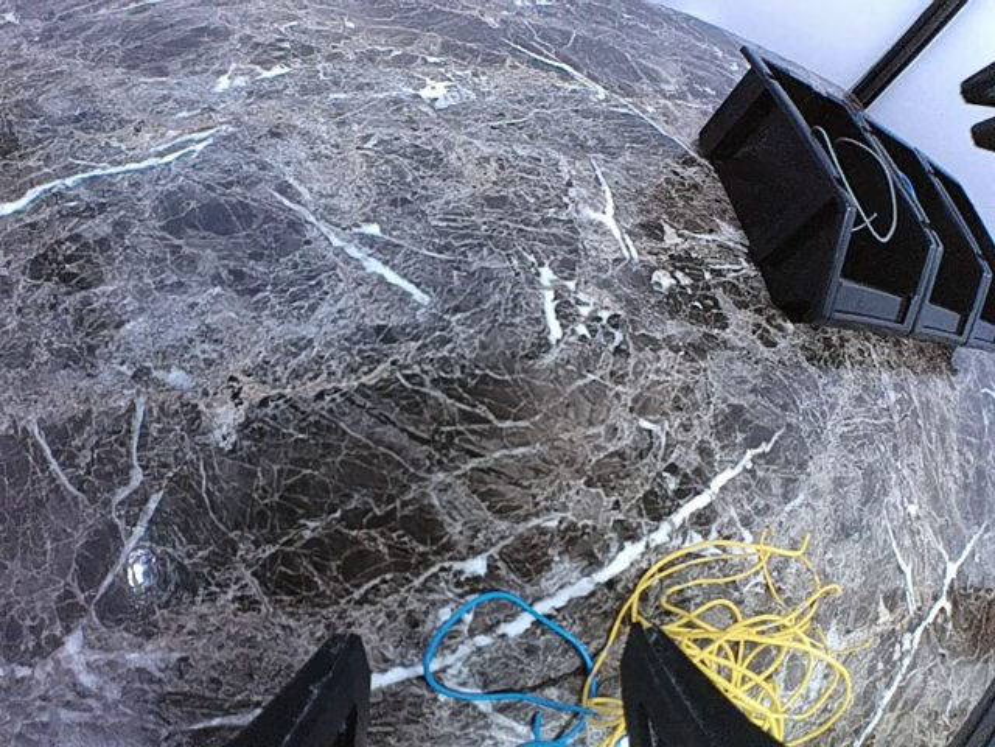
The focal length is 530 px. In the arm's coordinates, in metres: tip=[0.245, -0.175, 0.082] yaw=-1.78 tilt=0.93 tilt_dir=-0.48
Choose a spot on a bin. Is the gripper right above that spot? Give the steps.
Bin: pixel (827, 271)
Spot straight below the gripper: (420, 645)
Error right in the image ≈ 0.192 m
Error up in the image ≈ 0.157 m
Image right, in the arm's axes = (cos(yaw), sin(yaw)) = (cos(-1.78), sin(-1.78)) = (-0.208, -0.978)
Image up, in the arm's axes = (-sin(yaw), cos(yaw)) = (0.978, -0.208)
Move = error right * image right + error up * image up = 0.192 * (-0.208, -0.978) + 0.157 * (0.978, -0.208) = (0.114, -0.220) m
New position = tip + move = (0.245, -0.175) + (0.114, -0.220) = (0.359, -0.395) m
Length of the move = sqrt(0.114^2 + (-0.220)^2) = 0.248 m
Lined up (within 0.02 m)? 0.248 >= 0.02, so no
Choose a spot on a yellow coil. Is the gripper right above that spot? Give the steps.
Yellow coil: pixel (743, 654)
Spot straight below the gripper: (420, 645)
Error right in the image ≈ 0.134 m
Error up in the image ≈ -0.015 m
Image right, in the arm's axes = (cos(yaw), sin(yaw)) = (cos(-1.78), sin(-1.78)) = (-0.208, -0.978)
Image up, in the arm's axes = (-sin(yaw), cos(yaw)) = (0.978, -0.208)
Move = error right * image right + error up * image up = 0.134 * (-0.208, -0.978) + (-0.015) * (0.978, -0.208) = (-0.043, -0.128) m
New position = tip + move = (0.245, -0.175) + (-0.043, -0.128) = (0.202, -0.303) m
Length of the move = sqrt((-0.043)^2 + (-0.128)^2) = 0.135 m
Lined up (within 0.02 m)? 0.135 >= 0.02, so no
